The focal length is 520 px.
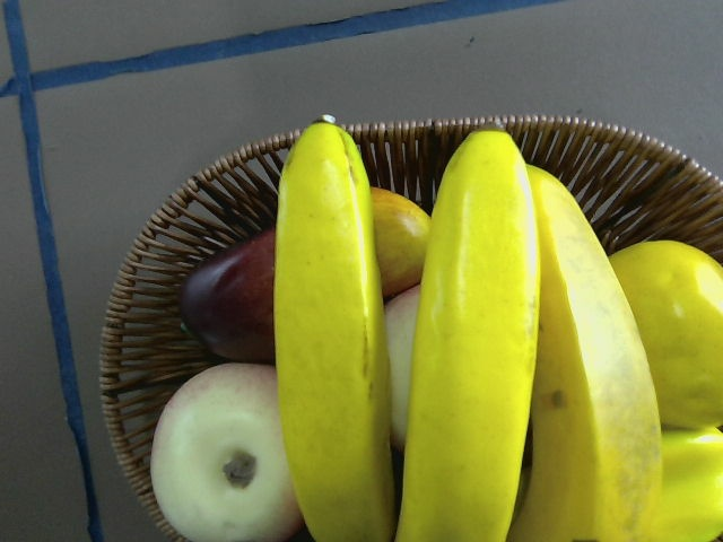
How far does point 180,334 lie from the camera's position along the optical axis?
27.0 cm

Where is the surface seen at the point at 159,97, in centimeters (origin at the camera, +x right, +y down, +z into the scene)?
(-10.9, -9.3, 28.2)

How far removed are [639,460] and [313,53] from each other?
234mm

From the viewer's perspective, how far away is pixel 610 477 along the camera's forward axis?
0.169 metres

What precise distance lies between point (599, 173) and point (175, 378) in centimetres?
23.0

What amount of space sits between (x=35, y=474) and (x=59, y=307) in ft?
0.334

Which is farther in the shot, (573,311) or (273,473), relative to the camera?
(273,473)

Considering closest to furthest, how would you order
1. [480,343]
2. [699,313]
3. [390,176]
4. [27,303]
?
[480,343]
[699,313]
[390,176]
[27,303]

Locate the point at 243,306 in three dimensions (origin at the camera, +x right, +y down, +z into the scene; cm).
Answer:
(-5.1, 1.6, 22.2)

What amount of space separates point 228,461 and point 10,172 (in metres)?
0.213

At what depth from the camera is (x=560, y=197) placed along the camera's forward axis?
20.8 cm

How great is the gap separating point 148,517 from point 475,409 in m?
0.235

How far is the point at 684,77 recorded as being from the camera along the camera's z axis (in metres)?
0.257

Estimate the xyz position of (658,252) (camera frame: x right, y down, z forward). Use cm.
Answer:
(11.8, -0.7, 20.9)

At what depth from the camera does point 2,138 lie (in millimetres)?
292

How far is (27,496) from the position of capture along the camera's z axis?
12.12 inches

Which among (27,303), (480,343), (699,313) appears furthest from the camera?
(27,303)

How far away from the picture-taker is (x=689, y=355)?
189 millimetres

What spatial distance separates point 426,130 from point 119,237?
7.10 inches

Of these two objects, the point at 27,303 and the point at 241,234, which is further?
the point at 27,303

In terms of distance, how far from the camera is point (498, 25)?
10.36 inches

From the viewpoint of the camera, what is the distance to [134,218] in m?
0.288
